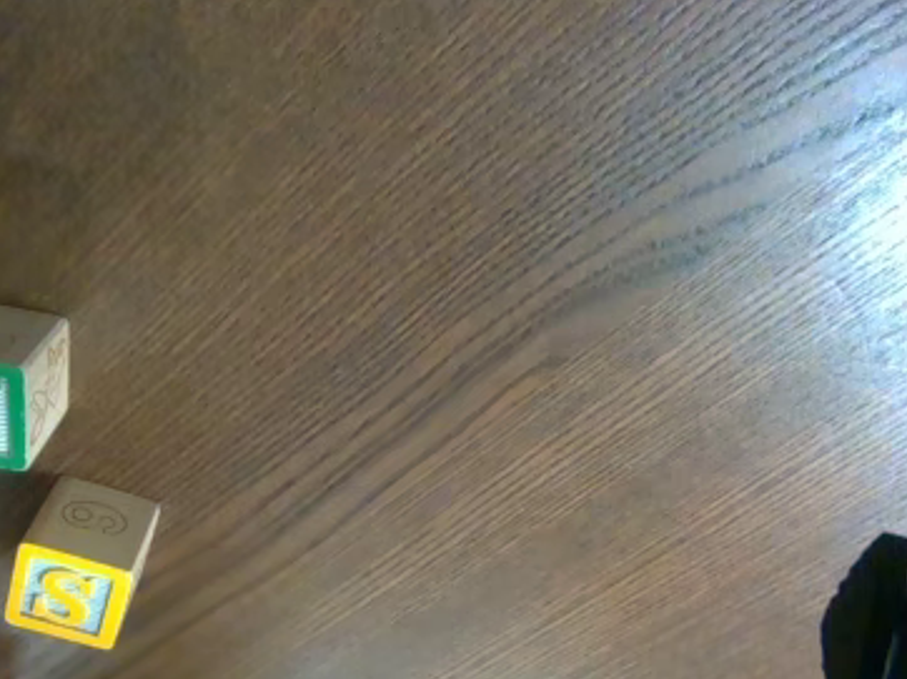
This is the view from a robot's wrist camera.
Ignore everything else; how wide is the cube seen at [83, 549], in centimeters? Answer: ~3.1 cm.
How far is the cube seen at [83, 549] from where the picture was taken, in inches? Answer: ~8.4 in.
